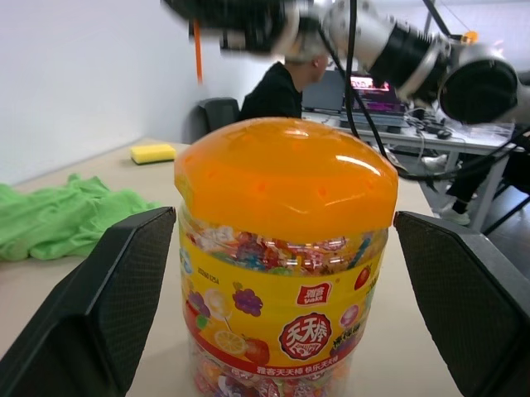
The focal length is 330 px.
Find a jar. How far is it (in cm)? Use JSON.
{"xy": [285, 249], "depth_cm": 15.8}
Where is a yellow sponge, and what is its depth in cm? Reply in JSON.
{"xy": [153, 152], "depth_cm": 77.0}
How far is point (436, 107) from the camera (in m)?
0.348
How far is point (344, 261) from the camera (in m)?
0.167
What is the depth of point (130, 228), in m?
0.075
